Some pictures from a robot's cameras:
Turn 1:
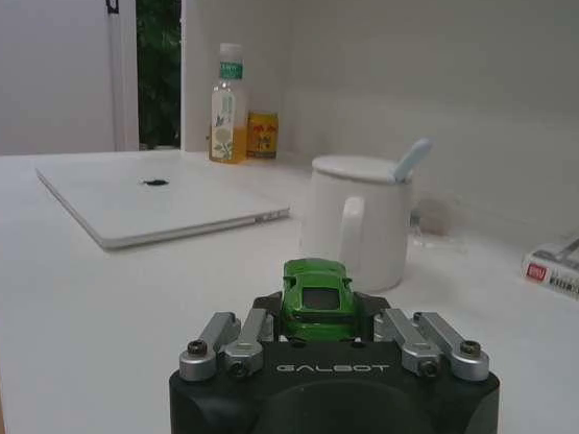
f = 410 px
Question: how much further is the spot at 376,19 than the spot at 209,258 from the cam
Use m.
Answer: The spot at 376,19 sits 0.330 m further back.

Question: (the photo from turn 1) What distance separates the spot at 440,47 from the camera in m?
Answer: Maybe 0.608 m.

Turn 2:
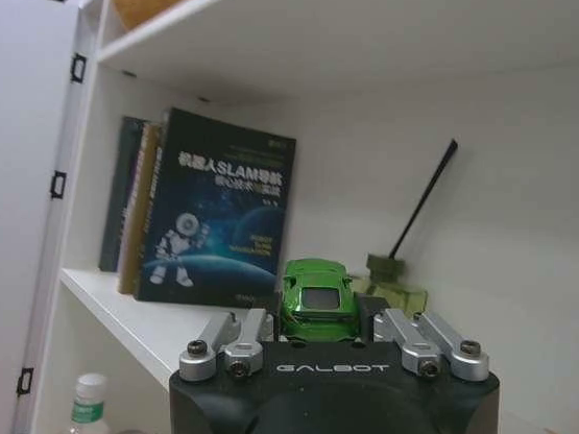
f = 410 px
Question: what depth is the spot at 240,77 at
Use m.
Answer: I'd say 0.581 m.

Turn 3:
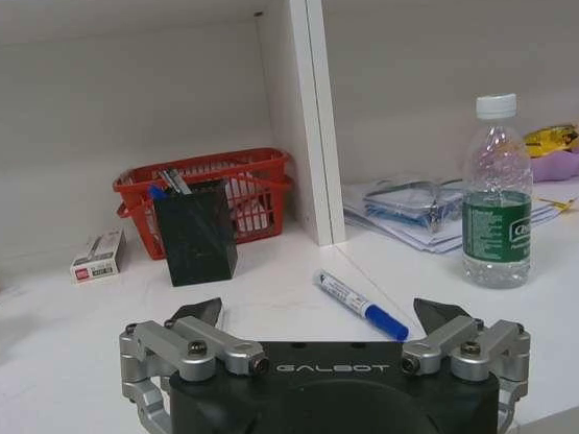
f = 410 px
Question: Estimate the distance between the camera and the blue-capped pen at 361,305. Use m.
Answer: I'd say 0.364 m.

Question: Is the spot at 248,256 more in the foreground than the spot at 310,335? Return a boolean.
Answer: false

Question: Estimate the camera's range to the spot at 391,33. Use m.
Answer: The camera is 0.739 m from the spot at 391,33.

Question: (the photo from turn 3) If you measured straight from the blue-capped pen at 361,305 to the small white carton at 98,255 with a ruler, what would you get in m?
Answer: 0.390 m

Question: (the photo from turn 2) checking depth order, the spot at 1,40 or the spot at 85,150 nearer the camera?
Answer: Pretty sure it's the spot at 85,150.

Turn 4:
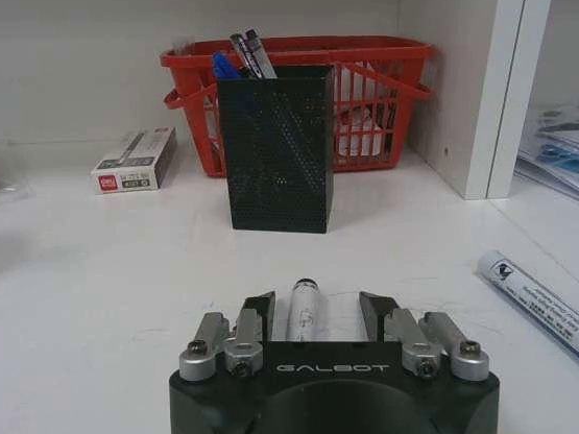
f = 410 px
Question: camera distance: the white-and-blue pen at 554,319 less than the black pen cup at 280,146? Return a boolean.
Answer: true

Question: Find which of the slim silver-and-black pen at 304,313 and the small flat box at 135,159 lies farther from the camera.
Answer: the small flat box

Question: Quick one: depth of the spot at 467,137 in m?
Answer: It's 0.329 m away.

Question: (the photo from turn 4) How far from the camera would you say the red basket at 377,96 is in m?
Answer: Roughly 0.363 m.

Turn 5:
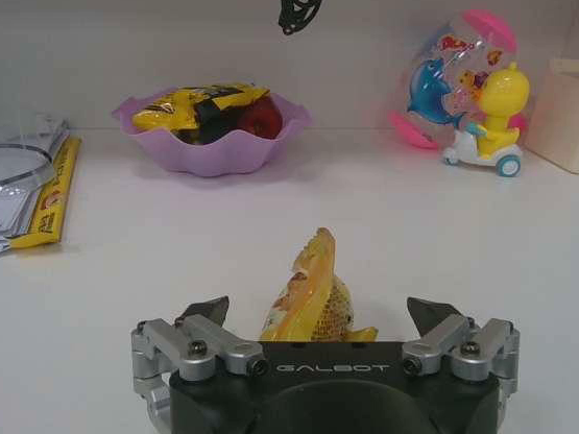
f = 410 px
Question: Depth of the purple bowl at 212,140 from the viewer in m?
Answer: I'd say 0.406 m.

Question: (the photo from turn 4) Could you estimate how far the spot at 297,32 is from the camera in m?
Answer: Its depth is about 0.494 m.

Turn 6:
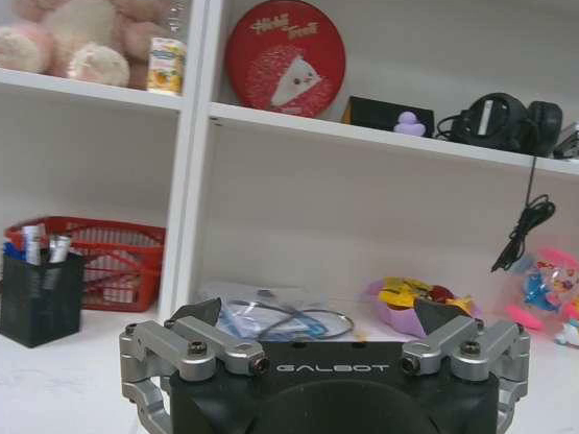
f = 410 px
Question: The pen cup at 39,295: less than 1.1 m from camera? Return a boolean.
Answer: true

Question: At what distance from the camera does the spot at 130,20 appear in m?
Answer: The depth is 0.679 m.

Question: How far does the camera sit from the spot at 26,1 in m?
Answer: Somewhere near 0.640 m.

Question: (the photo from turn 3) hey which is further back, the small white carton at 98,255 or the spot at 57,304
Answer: I'd go with the small white carton at 98,255.

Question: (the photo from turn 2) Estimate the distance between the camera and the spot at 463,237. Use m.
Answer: About 0.414 m.

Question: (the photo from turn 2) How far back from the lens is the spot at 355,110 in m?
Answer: That's 0.539 m.

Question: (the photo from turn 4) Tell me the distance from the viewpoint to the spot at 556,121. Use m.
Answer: About 0.388 m.

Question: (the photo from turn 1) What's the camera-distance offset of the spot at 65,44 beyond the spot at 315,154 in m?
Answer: Around 0.972 m deeper.

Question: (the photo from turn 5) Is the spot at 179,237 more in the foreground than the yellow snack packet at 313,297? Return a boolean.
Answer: false

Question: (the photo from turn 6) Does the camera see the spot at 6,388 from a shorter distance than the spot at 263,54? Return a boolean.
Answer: true

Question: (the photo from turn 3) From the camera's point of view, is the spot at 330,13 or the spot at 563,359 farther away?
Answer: the spot at 330,13

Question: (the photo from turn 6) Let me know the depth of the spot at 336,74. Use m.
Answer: The camera is 0.733 m from the spot at 336,74.

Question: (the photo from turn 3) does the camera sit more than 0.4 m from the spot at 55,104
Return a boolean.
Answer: true

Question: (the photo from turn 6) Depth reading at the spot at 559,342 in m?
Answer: Its depth is about 0.794 m.

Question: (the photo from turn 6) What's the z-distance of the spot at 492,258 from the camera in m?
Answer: 0.918 m or so.

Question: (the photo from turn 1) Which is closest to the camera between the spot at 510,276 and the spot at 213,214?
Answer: Pretty sure it's the spot at 510,276.

